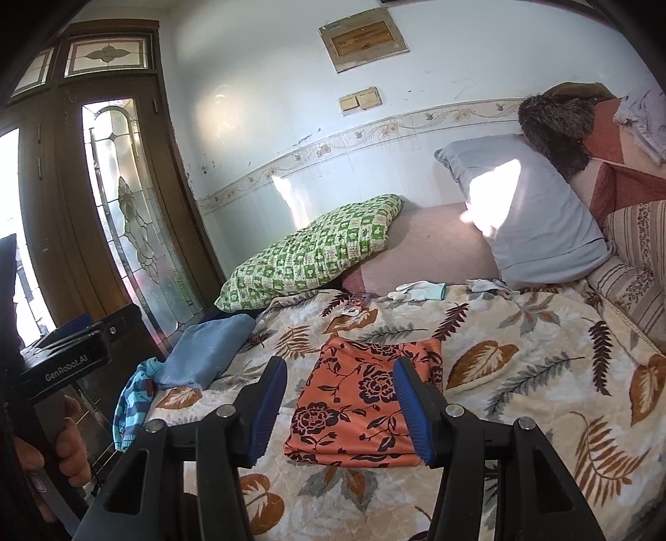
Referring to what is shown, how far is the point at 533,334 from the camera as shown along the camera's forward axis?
421 mm

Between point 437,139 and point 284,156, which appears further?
point 284,156

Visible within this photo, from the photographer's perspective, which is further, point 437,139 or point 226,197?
point 226,197

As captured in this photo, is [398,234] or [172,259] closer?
[398,234]

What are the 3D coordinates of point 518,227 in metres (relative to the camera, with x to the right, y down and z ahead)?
(0.458, -0.167, 0.514)

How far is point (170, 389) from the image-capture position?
59.9cm

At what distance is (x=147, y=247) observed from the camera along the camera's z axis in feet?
3.302

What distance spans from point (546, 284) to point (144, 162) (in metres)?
1.773

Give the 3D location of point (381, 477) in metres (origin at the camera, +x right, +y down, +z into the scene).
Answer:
(0.061, 0.262, 0.290)

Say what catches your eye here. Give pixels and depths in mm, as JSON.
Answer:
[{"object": "green checked pillow", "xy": [312, 254], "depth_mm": 802}, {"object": "leaf-print blanket", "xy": [520, 375], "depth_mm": 358}, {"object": "grey pillow", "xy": [529, 221], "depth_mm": 504}, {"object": "folded light-blue cloth", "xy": [204, 354], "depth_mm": 652}]

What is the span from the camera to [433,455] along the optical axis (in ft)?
0.213

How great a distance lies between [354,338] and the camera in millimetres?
639

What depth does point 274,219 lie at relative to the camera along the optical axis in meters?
1.238

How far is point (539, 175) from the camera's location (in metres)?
0.530

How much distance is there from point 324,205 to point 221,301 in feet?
1.990

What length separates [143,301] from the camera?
983mm

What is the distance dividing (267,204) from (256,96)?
0.589 metres

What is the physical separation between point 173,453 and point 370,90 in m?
1.148
